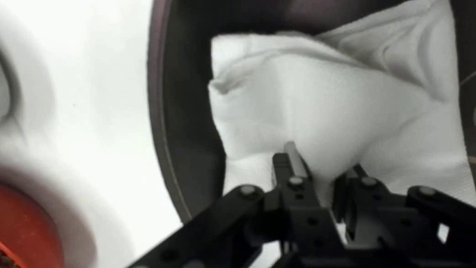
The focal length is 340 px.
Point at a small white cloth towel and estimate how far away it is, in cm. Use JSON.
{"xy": [347, 91], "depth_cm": 14.1}
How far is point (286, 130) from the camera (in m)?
0.155
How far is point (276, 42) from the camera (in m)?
0.150
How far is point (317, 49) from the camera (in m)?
0.147
